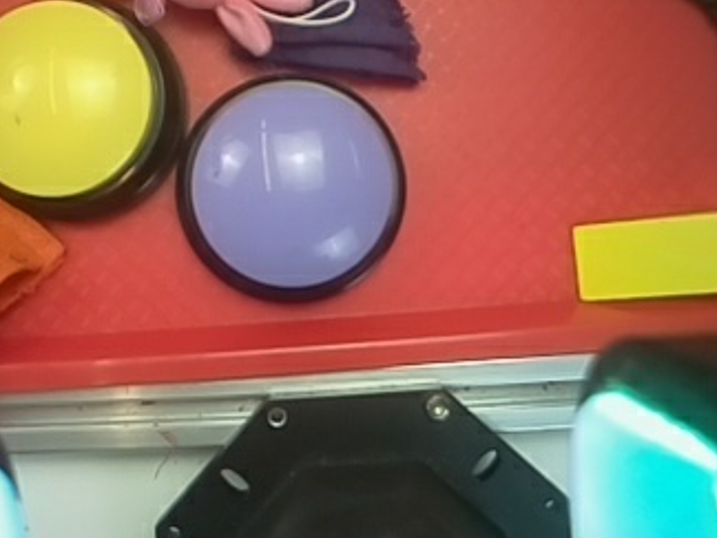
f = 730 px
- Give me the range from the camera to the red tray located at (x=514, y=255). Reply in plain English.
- Seen from the camera, the red tray located at (x=514, y=255) lies at a depth of 29.4 cm.
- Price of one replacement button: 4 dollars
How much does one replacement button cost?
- One replacement button costs 4 dollars.
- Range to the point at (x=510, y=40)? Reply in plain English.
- The depth of the point at (x=510, y=40) is 28.9 cm.
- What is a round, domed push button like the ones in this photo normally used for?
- It is normally pressed by hand to trigger something, such as a sound, a light or a signal.
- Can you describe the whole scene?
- A red textured surface with a raised edge holds a yellow and a purple domed button, a yellow rectangular block, and pink, dark purple and orange soft items. Below its edge are a metal rail and a black plate with holes and screws. Blurry, glowing teal shapes appear at the lower corners.
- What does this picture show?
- It shows a robot or gripper camera's view of a red surface holding domed buttons, a yellow block and some soft items.
